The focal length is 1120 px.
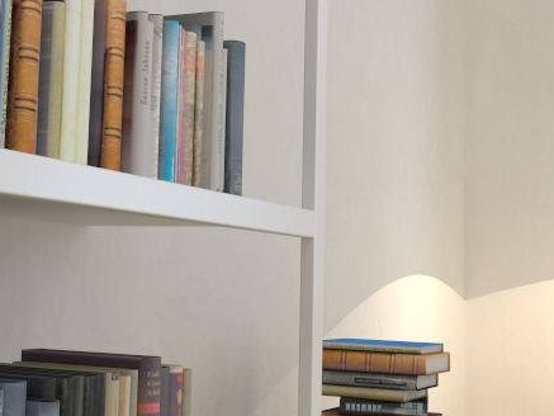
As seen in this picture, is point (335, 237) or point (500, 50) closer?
point (335, 237)

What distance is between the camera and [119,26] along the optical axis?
138 cm

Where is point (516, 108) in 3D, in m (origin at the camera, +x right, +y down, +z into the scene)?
(0.96, -0.40, 4.59)

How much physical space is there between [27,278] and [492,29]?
3.18 m

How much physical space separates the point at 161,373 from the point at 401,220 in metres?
2.42

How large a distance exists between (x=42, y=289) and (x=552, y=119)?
10.0 feet

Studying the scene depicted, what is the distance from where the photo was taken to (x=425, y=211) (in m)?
4.11

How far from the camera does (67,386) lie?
1.27 meters

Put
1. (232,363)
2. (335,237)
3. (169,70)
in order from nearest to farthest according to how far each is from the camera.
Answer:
(169,70)
(232,363)
(335,237)

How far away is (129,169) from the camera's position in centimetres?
139

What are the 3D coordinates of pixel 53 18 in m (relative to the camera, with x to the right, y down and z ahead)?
(-0.26, -0.22, 1.26)

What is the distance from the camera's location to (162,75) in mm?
1498

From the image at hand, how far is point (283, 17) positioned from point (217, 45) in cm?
128

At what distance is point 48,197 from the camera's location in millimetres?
1134

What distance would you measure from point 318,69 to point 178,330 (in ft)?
2.49

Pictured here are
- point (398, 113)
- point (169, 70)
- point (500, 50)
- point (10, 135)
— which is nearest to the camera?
point (10, 135)

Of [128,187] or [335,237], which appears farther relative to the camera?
[335,237]

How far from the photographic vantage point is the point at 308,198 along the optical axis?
1.83m

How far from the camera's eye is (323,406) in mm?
3146

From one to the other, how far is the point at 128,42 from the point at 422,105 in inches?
110

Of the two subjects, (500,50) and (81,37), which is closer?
(81,37)

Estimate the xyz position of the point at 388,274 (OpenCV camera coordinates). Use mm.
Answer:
(357, 213, 3698)

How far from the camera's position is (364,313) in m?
3.47
